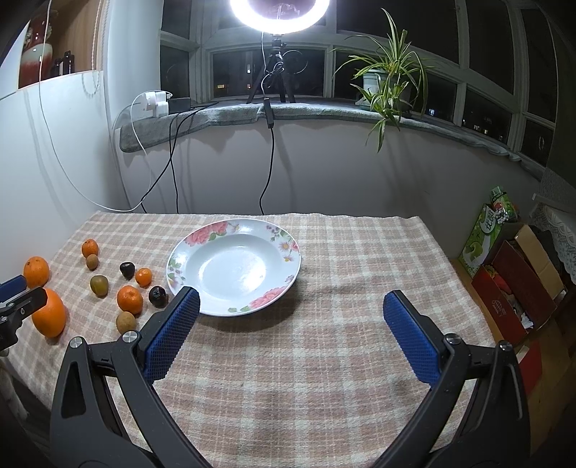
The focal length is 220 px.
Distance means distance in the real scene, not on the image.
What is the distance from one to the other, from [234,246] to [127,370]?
292mm

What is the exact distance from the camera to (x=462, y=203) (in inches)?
21.58

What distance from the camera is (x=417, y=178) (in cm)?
52.1

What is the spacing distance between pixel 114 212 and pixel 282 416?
0.70 m

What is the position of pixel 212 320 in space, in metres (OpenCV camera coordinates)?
(-0.089, 0.108, 0.231)

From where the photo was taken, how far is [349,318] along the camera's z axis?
23.7cm

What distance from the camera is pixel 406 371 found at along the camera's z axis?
172mm

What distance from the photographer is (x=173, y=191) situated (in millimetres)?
572

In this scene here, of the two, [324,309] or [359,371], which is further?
[324,309]

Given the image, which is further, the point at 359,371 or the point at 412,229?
the point at 412,229

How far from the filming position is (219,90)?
1.08 meters

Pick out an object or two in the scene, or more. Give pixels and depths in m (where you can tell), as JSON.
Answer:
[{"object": "windowsill ring light", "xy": [280, 11]}, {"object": "checked tablecloth", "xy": [324, 360], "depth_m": 0.195}]

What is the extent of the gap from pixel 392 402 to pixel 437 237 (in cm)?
63.7

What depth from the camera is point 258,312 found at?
246mm

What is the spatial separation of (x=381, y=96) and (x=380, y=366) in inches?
16.99

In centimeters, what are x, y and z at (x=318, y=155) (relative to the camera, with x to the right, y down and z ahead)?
(6.7, -17.3, 50.7)

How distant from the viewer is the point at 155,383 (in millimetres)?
153

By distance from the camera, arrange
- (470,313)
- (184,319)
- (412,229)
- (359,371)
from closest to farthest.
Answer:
(184,319) < (359,371) < (470,313) < (412,229)
